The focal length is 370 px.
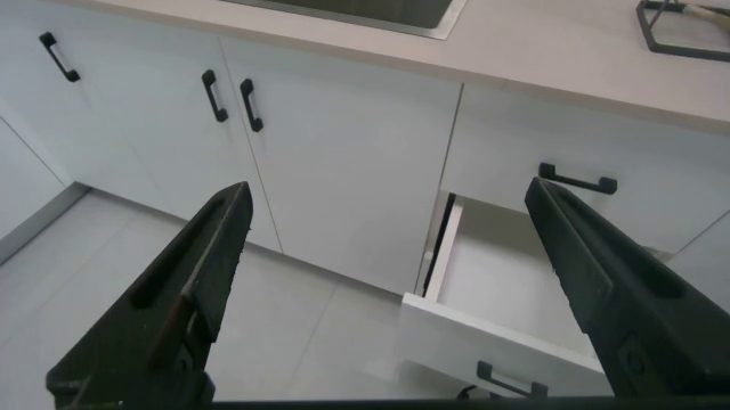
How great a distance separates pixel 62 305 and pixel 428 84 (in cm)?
115.5

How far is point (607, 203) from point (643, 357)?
53.1cm

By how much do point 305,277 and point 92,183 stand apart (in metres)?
0.745

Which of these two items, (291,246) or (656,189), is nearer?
(656,189)

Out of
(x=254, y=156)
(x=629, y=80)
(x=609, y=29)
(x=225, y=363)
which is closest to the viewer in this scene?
(x=629, y=80)

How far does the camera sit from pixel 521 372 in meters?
0.549

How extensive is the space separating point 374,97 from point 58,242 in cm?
116.6

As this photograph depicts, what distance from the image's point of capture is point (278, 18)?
1.778 feet

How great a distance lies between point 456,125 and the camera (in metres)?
0.520

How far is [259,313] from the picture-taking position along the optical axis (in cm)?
102.3

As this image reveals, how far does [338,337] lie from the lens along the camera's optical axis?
0.987 meters

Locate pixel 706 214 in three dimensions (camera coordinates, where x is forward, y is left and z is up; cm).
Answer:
(47.9, -45.0, -0.5)

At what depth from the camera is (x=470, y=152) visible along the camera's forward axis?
0.544 meters

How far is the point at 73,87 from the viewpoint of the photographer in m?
0.822

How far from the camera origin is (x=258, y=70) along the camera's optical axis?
1.912 ft

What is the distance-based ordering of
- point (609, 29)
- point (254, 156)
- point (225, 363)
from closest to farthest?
point (609, 29) → point (254, 156) → point (225, 363)

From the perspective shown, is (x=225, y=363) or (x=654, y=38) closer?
(x=654, y=38)

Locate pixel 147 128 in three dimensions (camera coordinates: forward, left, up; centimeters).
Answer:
(82.6, 47.7, 18.4)

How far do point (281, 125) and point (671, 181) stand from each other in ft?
1.894

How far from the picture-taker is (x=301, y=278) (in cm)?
108.5

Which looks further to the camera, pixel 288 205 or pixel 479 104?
pixel 288 205

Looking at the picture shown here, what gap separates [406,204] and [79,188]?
1174 mm

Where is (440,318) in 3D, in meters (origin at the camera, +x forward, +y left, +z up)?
(0.526, -0.111, -0.153)
